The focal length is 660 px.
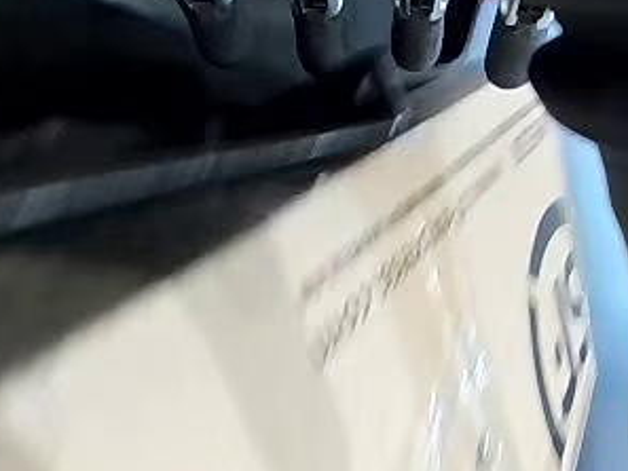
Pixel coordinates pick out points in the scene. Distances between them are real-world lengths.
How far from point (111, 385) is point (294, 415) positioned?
41mm

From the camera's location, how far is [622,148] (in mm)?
66

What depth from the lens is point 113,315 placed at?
3.61 inches

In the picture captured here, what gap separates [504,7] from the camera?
154mm

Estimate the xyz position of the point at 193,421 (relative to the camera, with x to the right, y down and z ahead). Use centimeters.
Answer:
(-1.8, 2.8, 10.2)

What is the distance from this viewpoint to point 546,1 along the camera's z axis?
0.064 meters

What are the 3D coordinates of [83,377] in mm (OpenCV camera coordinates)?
(-30, 18, 88)

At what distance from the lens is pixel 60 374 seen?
3.34 inches

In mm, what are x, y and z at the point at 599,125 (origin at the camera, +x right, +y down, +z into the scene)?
(30, -12, 67)

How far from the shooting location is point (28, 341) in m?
0.086

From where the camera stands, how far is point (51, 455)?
0.272 ft

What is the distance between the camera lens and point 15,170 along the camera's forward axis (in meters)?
0.138

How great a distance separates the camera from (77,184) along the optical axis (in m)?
0.119
